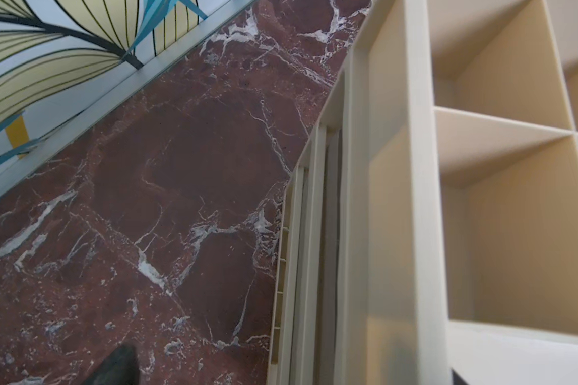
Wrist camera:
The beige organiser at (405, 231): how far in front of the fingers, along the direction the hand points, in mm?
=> 7 mm
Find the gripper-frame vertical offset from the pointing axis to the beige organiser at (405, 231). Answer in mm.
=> 36 mm up
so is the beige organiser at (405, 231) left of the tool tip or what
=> no
